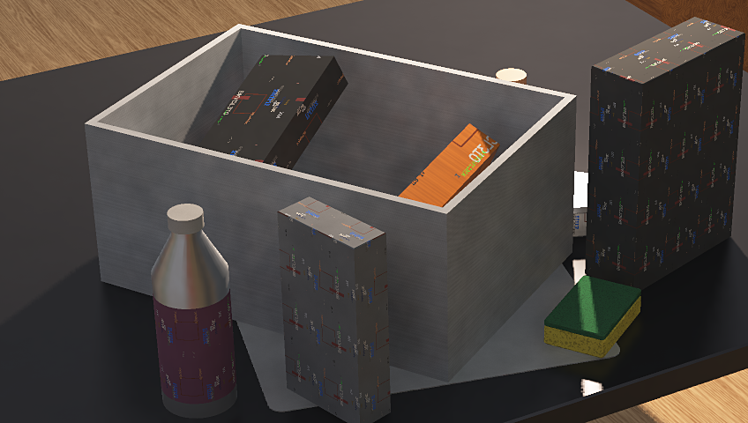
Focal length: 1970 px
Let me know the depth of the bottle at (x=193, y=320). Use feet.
5.4

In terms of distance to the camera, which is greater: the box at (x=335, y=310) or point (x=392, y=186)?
point (x=392, y=186)

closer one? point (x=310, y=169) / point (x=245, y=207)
point (x=245, y=207)

